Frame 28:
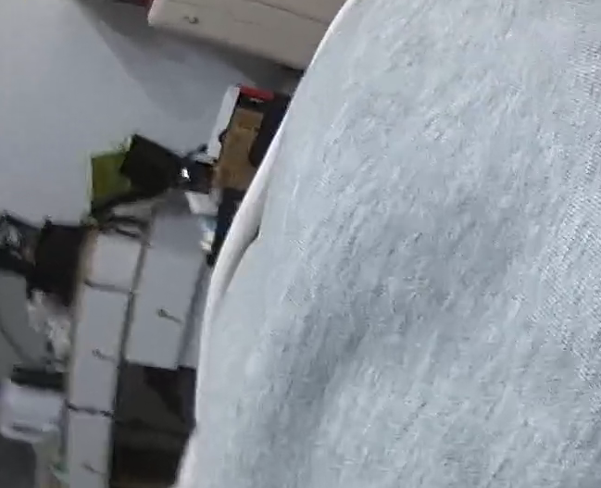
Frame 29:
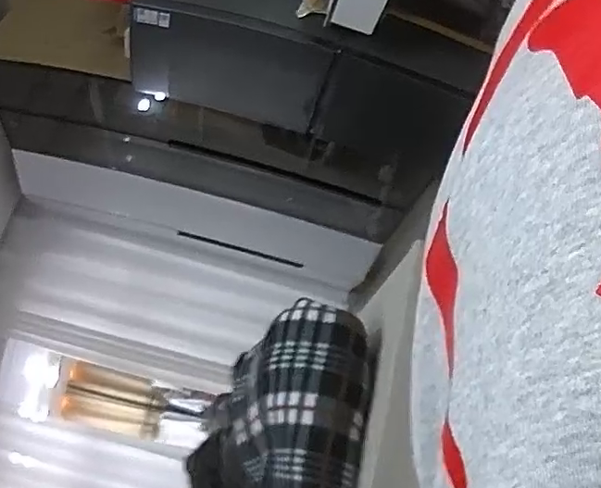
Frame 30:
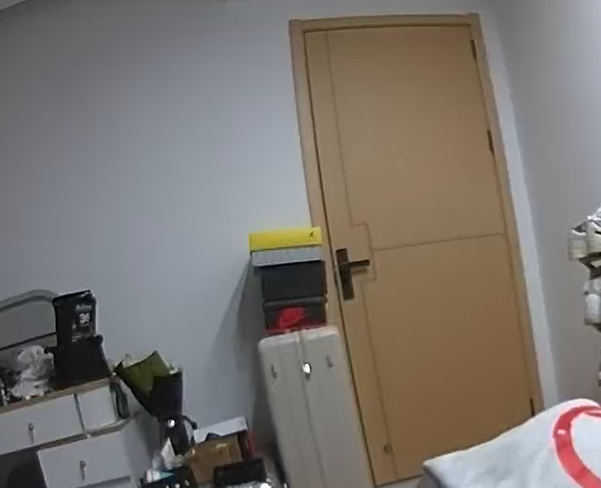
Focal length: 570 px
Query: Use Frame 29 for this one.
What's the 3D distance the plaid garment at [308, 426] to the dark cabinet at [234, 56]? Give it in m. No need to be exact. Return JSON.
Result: {"value_m": 1.6}
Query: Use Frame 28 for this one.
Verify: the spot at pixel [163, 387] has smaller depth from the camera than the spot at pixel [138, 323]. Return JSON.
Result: {"value": false}
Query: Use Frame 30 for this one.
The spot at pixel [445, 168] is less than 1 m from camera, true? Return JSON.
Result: {"value": false}
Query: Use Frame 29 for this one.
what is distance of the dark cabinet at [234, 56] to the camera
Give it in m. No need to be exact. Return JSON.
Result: {"value_m": 1.8}
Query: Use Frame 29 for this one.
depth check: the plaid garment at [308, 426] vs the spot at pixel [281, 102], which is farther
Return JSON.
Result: {"value": "spot at pixel [281, 102]"}
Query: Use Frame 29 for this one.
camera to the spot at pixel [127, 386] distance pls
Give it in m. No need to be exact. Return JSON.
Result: {"value_m": 3.0}
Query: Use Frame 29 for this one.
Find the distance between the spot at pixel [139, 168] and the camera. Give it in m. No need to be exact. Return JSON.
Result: {"value_m": 2.6}
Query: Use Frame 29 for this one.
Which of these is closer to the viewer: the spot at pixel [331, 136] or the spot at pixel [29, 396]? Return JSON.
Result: {"value": "spot at pixel [331, 136]"}
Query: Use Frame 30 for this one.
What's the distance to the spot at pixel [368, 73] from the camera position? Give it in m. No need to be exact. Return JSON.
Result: {"value_m": 2.3}
